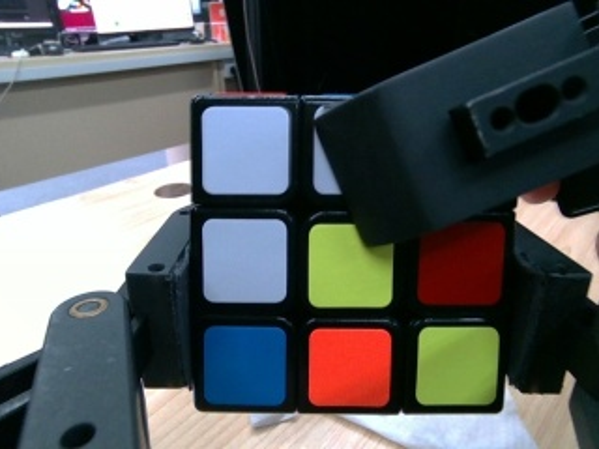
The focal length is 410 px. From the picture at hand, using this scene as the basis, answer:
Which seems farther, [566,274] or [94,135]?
[94,135]

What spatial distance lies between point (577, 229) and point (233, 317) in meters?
0.418

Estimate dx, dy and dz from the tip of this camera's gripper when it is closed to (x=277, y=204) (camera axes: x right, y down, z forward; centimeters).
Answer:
(-1.2, -0.6, -3.4)

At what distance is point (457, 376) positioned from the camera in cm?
8.0

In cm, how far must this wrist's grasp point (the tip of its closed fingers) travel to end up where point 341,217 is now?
3.5

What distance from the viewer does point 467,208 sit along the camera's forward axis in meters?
0.077

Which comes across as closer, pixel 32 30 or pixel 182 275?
pixel 182 275

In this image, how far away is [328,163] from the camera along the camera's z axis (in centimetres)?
7.6

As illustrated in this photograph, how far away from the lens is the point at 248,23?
1.383m

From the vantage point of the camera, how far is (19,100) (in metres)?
1.313

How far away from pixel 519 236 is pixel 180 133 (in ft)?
6.156

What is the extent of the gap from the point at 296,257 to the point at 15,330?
11.22 inches

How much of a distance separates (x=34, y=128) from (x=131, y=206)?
1.201 meters

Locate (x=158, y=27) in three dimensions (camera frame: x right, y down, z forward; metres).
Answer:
(-0.649, -0.908, 1.848)

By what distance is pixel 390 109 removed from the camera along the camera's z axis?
75mm

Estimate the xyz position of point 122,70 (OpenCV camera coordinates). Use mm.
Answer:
(-669, -585, 1521)

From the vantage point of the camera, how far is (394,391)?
0.080 metres

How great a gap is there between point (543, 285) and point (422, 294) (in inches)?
0.80

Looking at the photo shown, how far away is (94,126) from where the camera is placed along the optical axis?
151.9cm

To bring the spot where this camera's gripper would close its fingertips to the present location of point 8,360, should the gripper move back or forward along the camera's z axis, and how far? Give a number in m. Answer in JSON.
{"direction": "forward", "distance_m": 0.138}

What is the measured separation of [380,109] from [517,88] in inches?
0.89

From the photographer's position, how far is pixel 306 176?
0.077 metres

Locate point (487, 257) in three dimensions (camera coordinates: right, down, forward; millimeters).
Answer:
(35, 6, 77)

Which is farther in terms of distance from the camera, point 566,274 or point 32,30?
point 32,30

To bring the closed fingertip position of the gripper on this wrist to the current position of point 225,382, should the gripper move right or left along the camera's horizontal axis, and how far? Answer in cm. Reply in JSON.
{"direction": "left", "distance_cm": 2.3}
